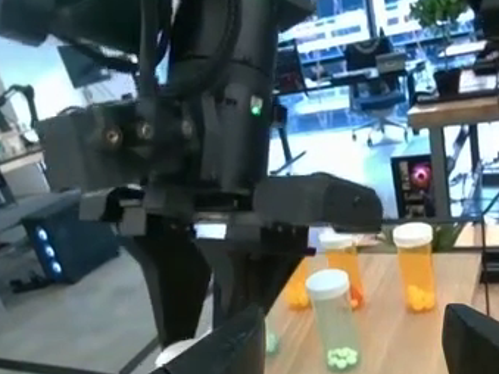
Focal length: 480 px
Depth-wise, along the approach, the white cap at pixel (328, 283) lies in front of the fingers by 6.4 in.
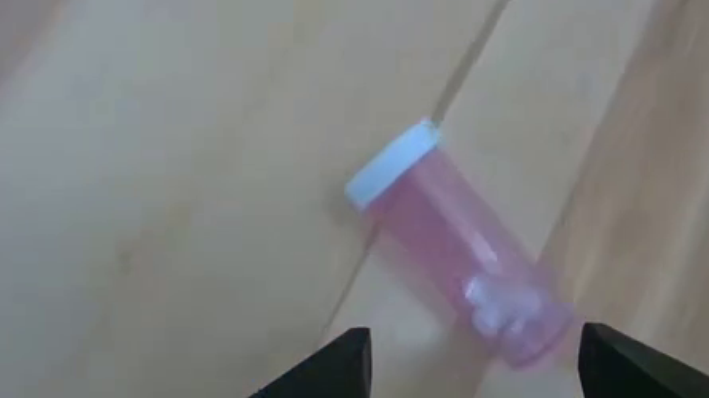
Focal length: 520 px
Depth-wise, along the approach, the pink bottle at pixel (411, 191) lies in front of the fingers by 1.4 in.
